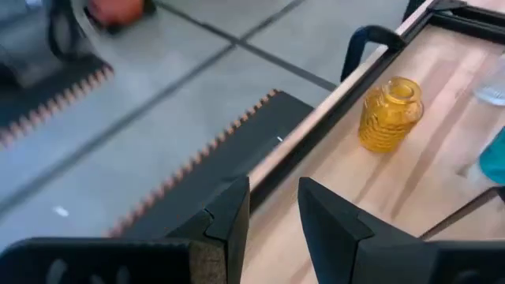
left or right to line up w/ the ribbed amber vase?
=> Right.
How far is it, along the gripper's heading, from the fingertips to the ribbed amber vase, in m?
=> 0.216 m.
